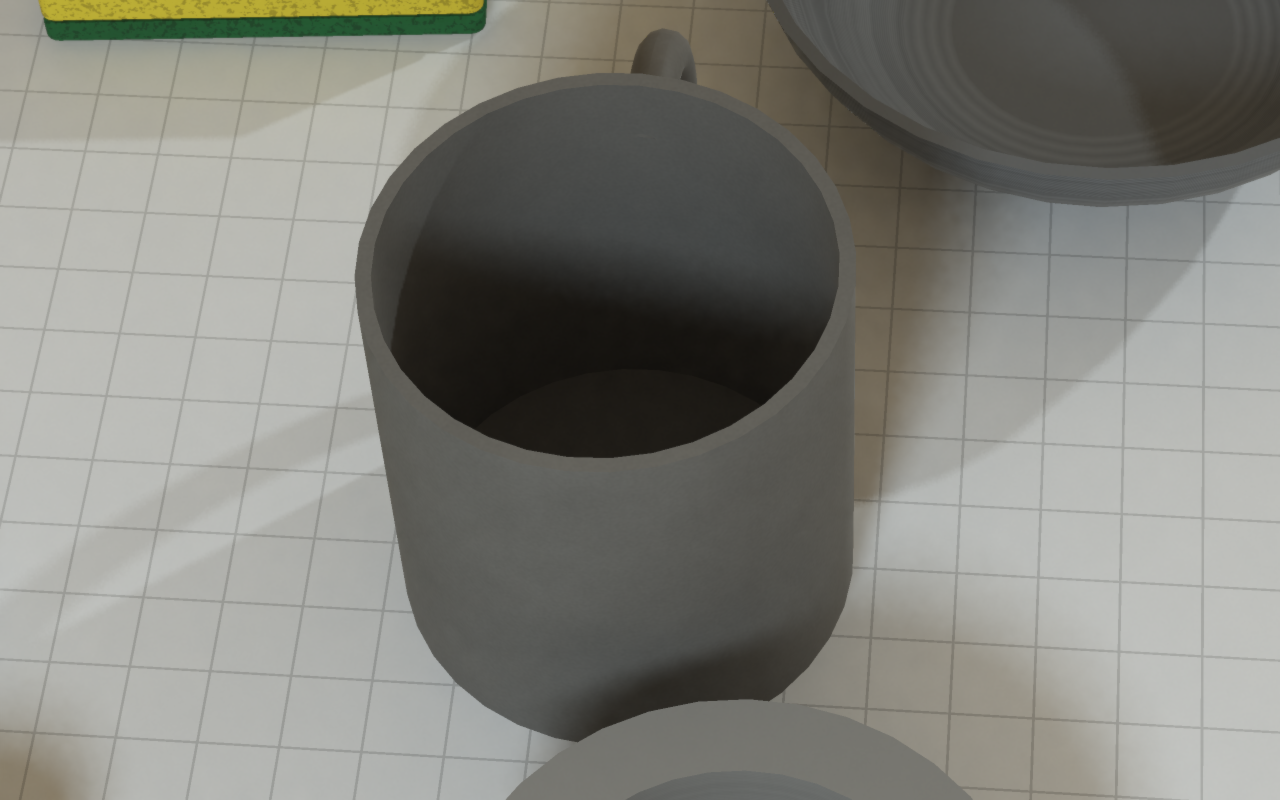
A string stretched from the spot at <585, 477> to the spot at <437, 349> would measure 9.3 cm.
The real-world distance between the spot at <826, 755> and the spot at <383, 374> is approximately 10.5 cm.
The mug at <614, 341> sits 76.4 cm from the camera.
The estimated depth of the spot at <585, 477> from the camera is 64.8 cm.
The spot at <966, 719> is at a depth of 72.4 cm.
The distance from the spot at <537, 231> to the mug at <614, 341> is 4.3 cm.
